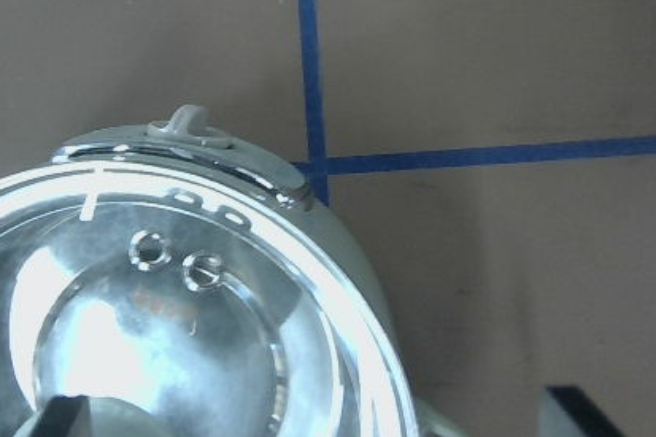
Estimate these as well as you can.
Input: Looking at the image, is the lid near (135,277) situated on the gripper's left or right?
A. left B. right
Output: A
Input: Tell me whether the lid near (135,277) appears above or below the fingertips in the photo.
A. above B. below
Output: A
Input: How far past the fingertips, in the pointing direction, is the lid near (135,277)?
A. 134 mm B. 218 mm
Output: B
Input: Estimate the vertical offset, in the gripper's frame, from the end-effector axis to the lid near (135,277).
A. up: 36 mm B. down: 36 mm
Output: B
